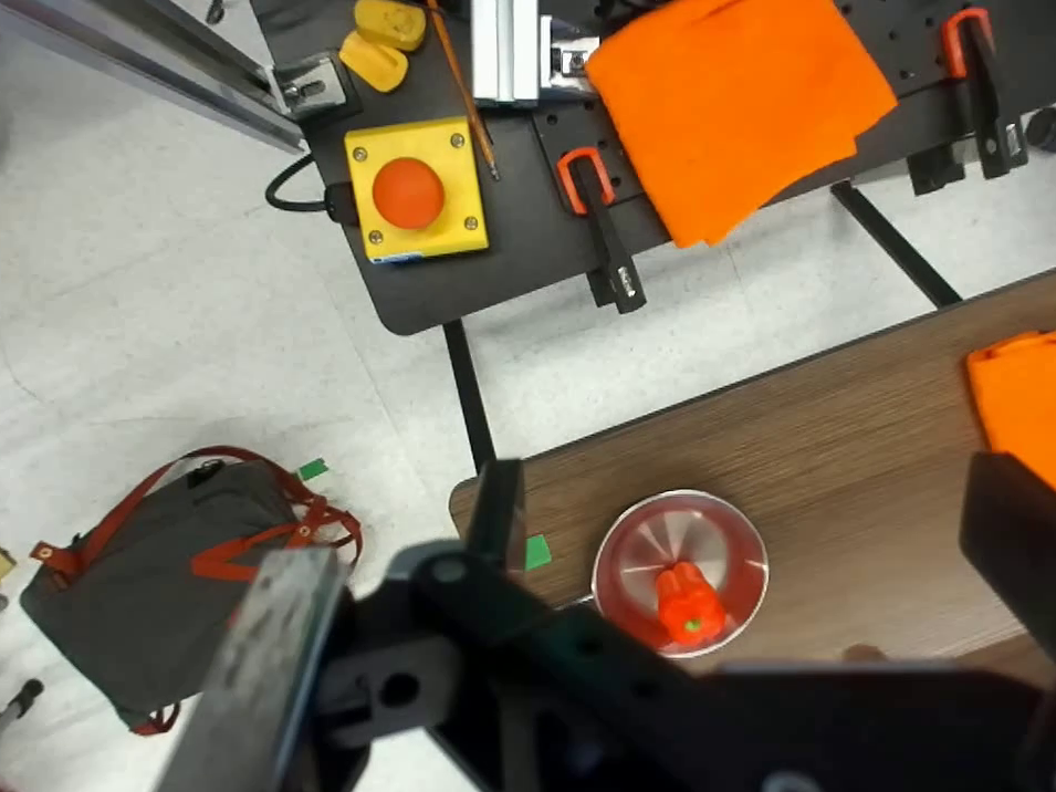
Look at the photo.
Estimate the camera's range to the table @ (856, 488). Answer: Estimated at 670 mm.
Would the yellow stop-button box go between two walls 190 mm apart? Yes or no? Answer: yes
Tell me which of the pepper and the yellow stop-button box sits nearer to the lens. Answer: The yellow stop-button box is nearer the lens.
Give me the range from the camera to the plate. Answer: 651 mm from the camera.
